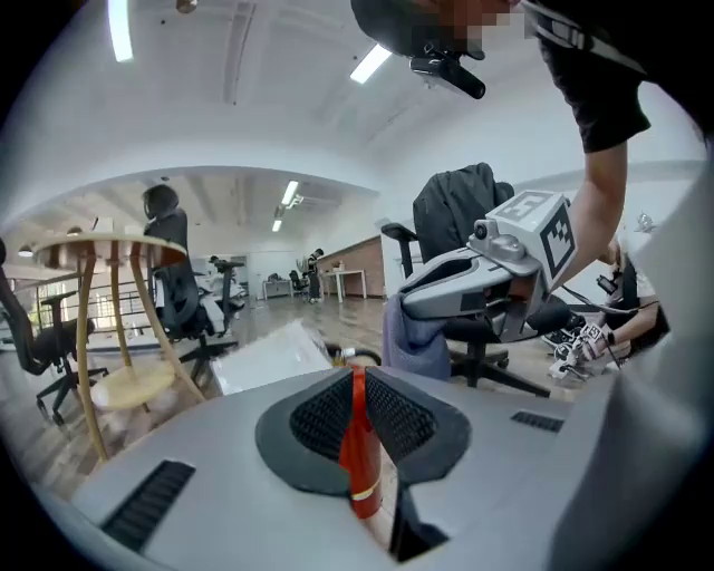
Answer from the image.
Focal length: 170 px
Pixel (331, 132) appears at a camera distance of 2.33 m.
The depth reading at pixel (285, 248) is 5.42 m.
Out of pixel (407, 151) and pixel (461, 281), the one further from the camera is pixel (407, 151).
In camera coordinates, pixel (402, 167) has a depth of 2.57 m.
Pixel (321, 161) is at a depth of 2.25 m.
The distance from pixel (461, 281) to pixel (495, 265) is 0.04 m.
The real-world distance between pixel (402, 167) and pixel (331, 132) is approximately 1.40 m.
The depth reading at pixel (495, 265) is 0.13 m.
